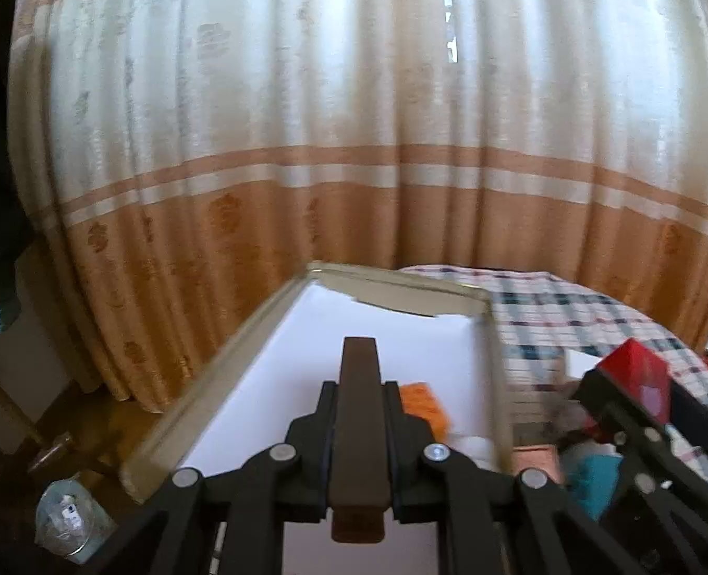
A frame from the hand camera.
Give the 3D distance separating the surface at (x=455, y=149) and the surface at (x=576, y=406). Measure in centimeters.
38.9 cm

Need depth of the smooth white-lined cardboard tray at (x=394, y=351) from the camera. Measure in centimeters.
28.8 cm

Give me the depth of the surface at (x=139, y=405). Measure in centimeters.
88.6 cm

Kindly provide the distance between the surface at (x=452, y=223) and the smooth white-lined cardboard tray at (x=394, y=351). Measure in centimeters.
28.2 cm

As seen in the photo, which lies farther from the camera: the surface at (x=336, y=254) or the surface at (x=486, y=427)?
The surface at (x=336, y=254)

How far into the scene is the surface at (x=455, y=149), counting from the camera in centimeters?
43.5 cm

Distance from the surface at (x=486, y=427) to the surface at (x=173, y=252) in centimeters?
64.7 cm

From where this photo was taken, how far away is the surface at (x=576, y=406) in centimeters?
18.3 cm

